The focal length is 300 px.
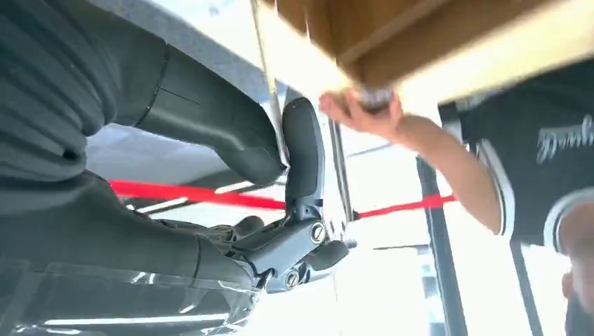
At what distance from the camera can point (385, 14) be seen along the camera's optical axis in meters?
0.202

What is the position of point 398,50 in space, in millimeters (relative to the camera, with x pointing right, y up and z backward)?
(70, 82, -207)

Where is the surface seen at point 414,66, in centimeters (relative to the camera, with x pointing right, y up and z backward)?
(7.9, 7.1, -20.4)

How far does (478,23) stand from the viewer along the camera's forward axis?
17.7 centimetres

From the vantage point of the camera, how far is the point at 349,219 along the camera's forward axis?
1.508 m

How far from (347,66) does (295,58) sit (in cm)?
18.7

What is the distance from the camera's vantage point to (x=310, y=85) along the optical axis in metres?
0.477

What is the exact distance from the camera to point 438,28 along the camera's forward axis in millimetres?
188

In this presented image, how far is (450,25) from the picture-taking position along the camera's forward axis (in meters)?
0.184

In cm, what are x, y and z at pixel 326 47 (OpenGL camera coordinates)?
(2.0, 8.4, -20.8)

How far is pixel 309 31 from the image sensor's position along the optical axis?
0.196m

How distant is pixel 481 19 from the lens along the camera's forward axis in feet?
0.575

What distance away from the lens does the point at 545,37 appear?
0.426 metres
